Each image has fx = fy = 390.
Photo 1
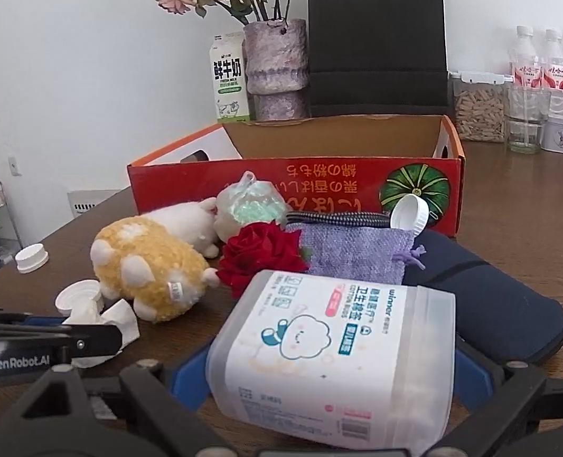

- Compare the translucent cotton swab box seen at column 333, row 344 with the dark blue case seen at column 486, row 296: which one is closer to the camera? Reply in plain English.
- Depth-wise, of the translucent cotton swab box seen at column 333, row 344 and the dark blue case seen at column 486, row 296, the nearer is the translucent cotton swab box.
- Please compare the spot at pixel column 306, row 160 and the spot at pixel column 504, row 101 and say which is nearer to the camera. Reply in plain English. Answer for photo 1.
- Out of the spot at pixel column 306, row 160 and the spot at pixel column 504, row 101, closest to the camera is the spot at pixel column 306, row 160.
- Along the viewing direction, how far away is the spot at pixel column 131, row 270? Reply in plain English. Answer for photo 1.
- Relative to the camera, the spot at pixel column 131, row 270 sits at a depth of 9.2 inches.
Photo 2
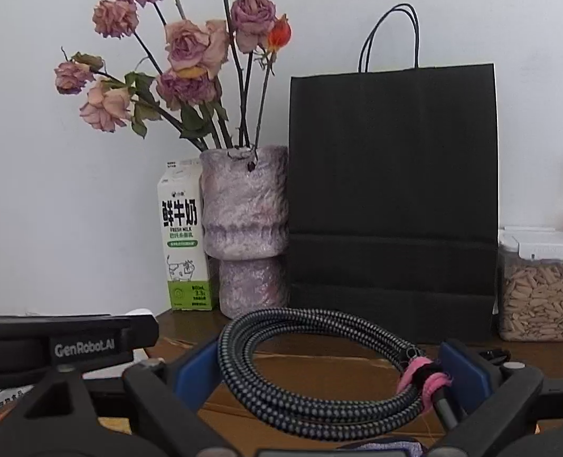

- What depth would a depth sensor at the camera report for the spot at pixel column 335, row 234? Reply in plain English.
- The range from the camera to the spot at pixel column 335, row 234 is 18.3 inches.
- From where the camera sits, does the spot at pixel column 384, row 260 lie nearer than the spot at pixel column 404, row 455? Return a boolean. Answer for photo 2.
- False
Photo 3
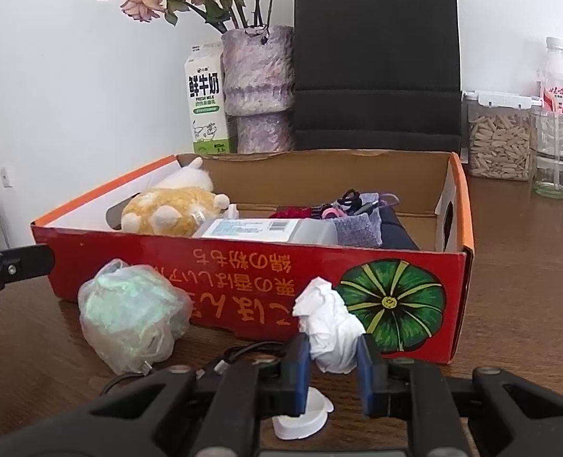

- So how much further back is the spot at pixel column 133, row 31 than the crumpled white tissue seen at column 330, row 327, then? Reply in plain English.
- Measured from the camera, the spot at pixel column 133, row 31 sits behind the crumpled white tissue seen at column 330, row 327 by 26.7 inches.
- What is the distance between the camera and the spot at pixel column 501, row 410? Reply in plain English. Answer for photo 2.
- The spot at pixel column 501, row 410 appears at a camera distance of 2.4 inches.
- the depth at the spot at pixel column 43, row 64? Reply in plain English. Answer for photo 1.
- The picture puts the spot at pixel column 43, row 64 at a depth of 43.3 inches.
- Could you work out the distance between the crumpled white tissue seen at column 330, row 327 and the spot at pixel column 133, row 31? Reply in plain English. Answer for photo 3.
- The vector from the crumpled white tissue seen at column 330, row 327 to the spot at pixel column 133, row 31 has a length of 36.3 inches.
